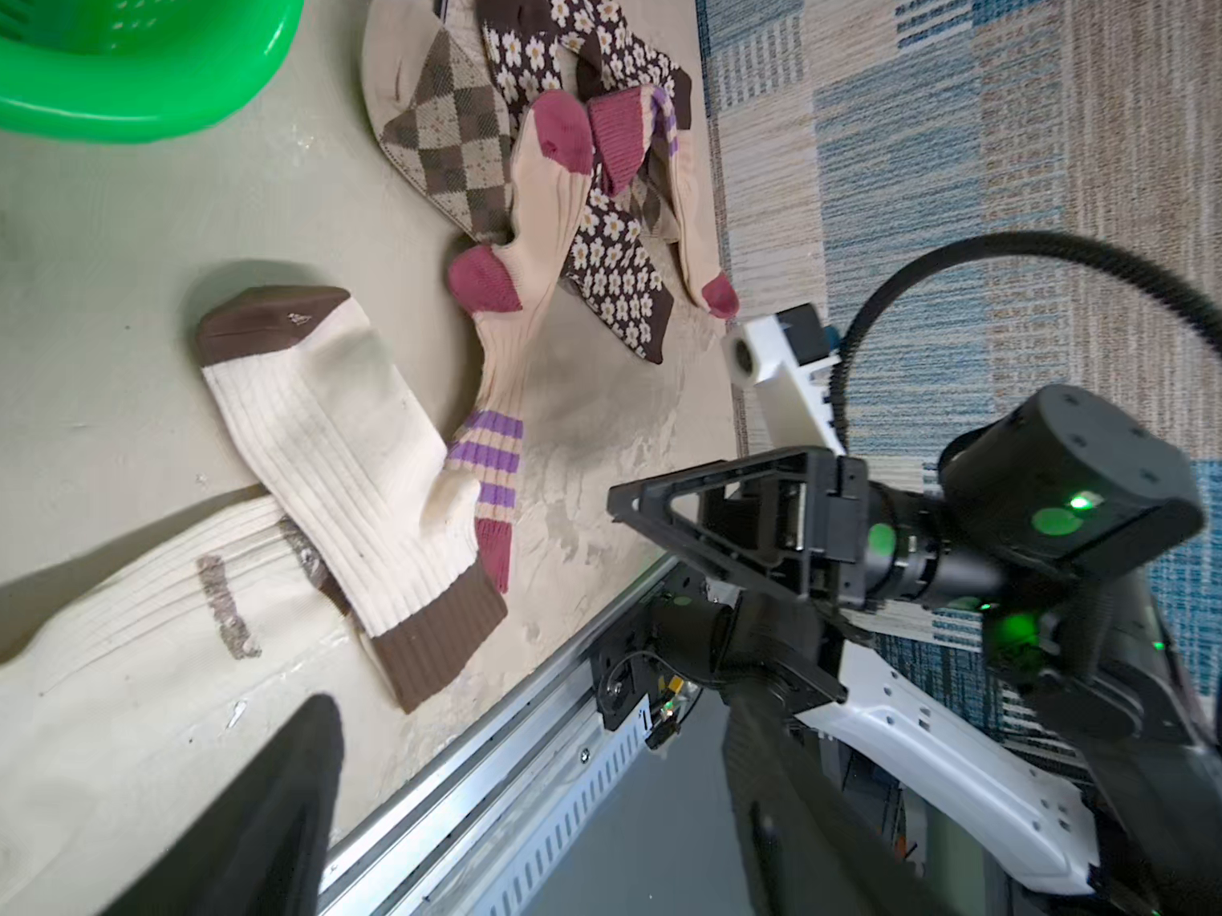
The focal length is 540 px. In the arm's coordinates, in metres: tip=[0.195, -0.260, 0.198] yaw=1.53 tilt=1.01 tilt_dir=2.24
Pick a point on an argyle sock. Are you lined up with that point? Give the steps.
Argyle sock: pixel (432, 99)
Where the gripper would land if lowered vertically: (190, 594)
Error right in the image ≈ 0.092 m
Error up in the image ≈ 0.236 m
Image right, in the arm's axes = (cos(yaw), sin(yaw)) = (cos(1.53), sin(1.53)) = (0.041, 0.999)
Image up, in the arm's axes = (-sin(yaw), cos(yaw)) = (-0.999, 0.041)
Move = error right * image right + error up * image up = 0.092 * (0.041, 0.999) + 0.236 * (-0.999, 0.041) = (-0.232, 0.102) m
New position = tip + move = (0.195, -0.260) + (-0.232, 0.102) = (-0.037, -0.158) m
Length of the move = sqrt((-0.232)^2 + 0.102^2) = 0.253 m
Lined up (within 0.02 m)? 0.253 >= 0.02, so no
